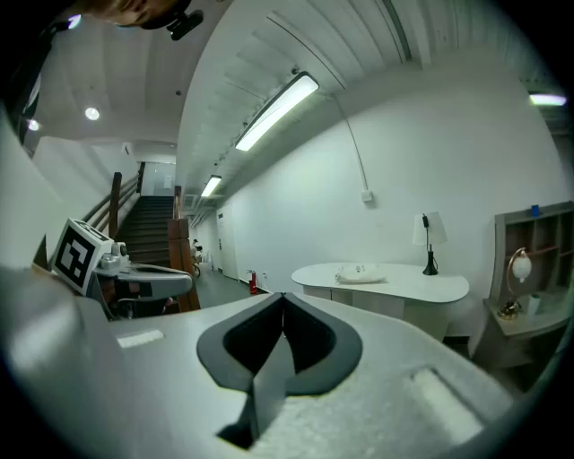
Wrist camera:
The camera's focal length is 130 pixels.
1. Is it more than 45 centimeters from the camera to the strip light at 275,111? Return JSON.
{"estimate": true}
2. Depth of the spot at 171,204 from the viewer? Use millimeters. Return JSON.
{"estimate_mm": 3416}
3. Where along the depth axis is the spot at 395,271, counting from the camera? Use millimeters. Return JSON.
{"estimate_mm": 761}
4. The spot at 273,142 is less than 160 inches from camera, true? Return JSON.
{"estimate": true}
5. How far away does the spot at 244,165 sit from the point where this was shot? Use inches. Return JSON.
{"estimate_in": 104.3}
